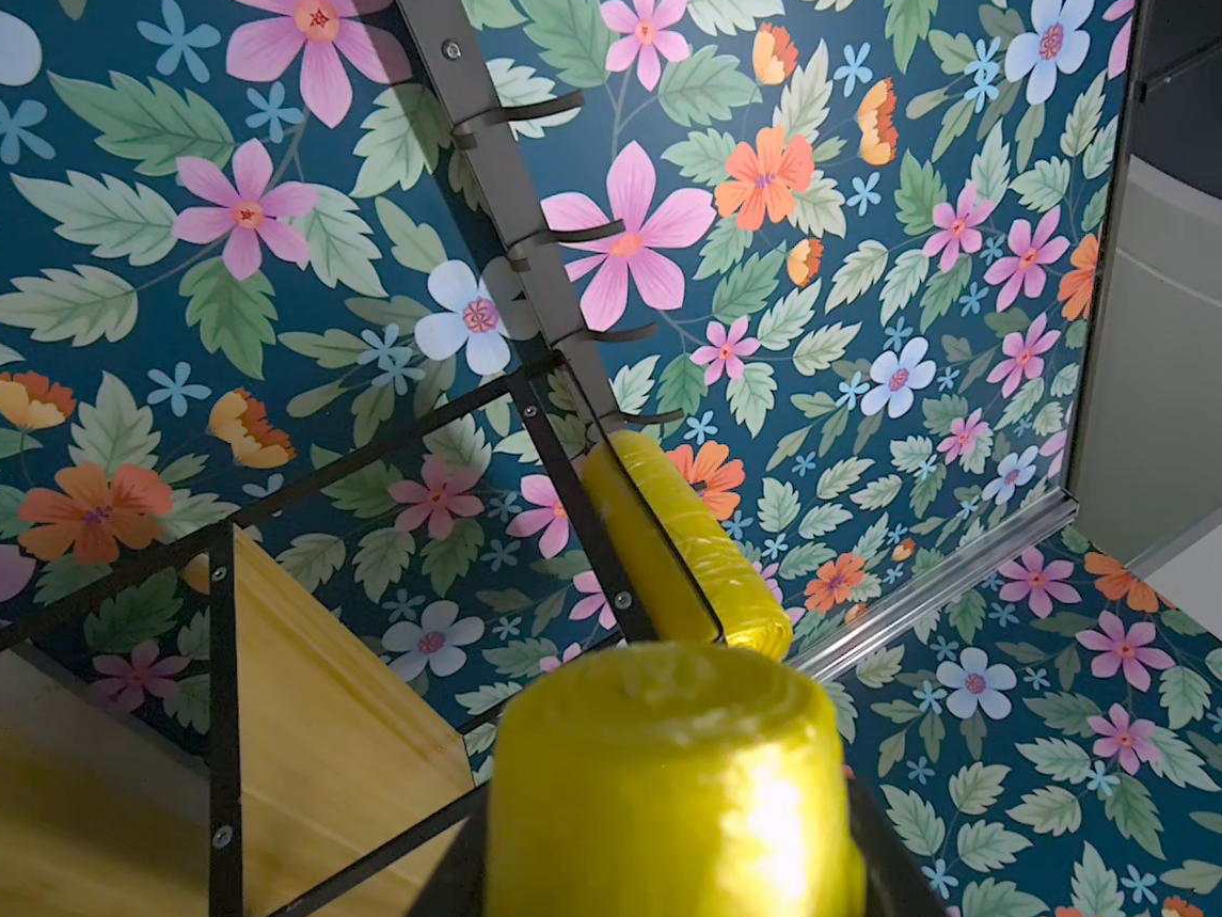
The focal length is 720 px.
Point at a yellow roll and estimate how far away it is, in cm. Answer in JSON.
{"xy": [673, 867], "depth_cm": 6.6}
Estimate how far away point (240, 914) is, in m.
0.254
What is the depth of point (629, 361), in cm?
58.5
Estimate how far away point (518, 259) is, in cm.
43.8
